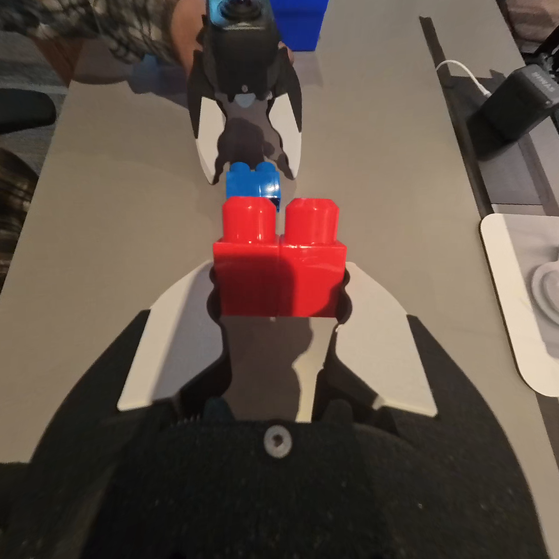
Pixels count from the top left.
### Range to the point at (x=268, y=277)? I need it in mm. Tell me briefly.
The depth of the point at (x=268, y=277) is 114 mm.

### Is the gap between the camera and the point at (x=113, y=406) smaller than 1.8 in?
No

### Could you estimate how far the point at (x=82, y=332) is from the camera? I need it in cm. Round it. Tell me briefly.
Measured from the camera, the point at (x=82, y=332) is 25 cm away.

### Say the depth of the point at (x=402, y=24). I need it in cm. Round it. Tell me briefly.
From where the picture was taken, the point at (x=402, y=24) is about 44 cm away.

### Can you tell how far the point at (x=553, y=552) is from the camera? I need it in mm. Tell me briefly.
From the viewpoint of this photo, the point at (x=553, y=552) is 216 mm away.

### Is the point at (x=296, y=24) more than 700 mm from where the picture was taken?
No

